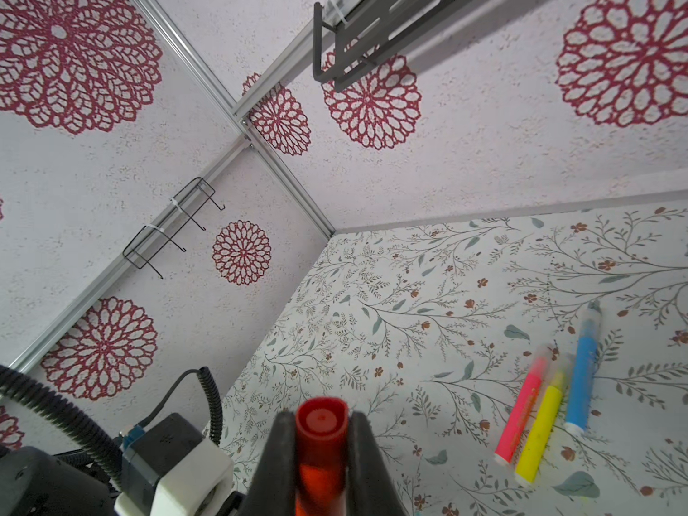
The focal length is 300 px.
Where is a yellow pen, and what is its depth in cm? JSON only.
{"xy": [537, 440], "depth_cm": 30.4}
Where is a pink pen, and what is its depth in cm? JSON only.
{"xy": [510, 438], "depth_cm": 31.9}
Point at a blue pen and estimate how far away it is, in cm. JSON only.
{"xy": [589, 329], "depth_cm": 34.0}
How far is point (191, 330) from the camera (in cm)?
77.4
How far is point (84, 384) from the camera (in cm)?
64.7
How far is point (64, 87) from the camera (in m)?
0.63
